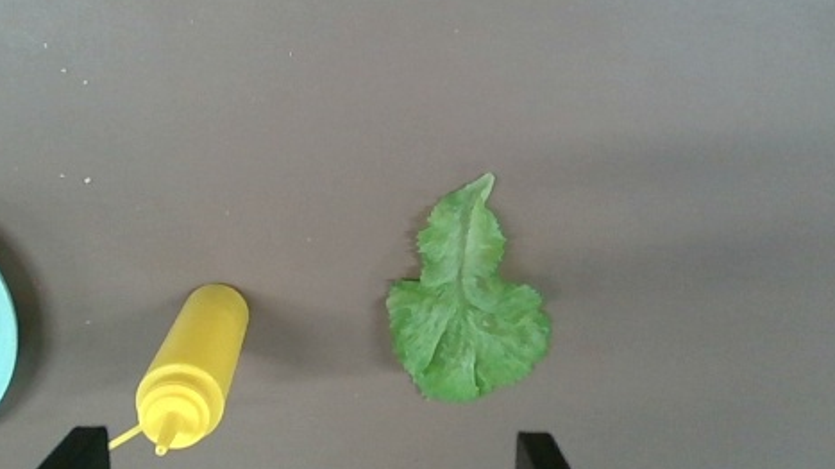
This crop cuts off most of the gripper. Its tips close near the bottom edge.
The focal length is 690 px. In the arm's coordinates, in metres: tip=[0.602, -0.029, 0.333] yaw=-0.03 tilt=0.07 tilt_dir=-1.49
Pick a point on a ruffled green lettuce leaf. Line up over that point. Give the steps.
Ruffled green lettuce leaf: at (467, 308)
Spot straight below the gripper: (341, 193)
Offset right in the picture ≈ 0.089 m
Offset up in the picture ≈ -0.084 m
Picture right, in the arm's axes = (cos(yaw), sin(yaw)) = (cos(-0.03), sin(-0.03)) = (1.000, -0.030)
Picture up, in the arm's axes = (-sin(yaw), cos(yaw)) = (0.030, 1.000)
Move = offset right × picture right + offset up × picture up = 0.089 × (1.000, -0.030) + (-0.084) × (0.030, 1.000) = (0.086, -0.087) m
Goal = tip + move = (0.602, -0.029) + (0.086, -0.087) = (0.688, -0.116) m
Distance to move = √(0.086² + (-0.087)²) = 0.122 m
Lined up already (within 0.02 m)? 0.122 ≥ 0.02, so no
